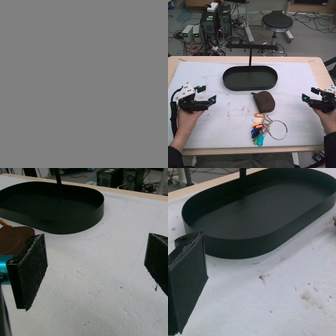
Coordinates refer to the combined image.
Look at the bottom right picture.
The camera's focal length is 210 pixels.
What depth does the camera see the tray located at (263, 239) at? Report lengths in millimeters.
244 mm
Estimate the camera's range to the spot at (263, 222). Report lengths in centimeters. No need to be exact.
32 cm
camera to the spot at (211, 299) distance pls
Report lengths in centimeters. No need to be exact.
21 cm
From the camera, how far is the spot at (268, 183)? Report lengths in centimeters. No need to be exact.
42 cm
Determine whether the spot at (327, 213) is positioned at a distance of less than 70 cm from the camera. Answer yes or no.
yes
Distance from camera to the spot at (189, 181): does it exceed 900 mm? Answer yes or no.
yes
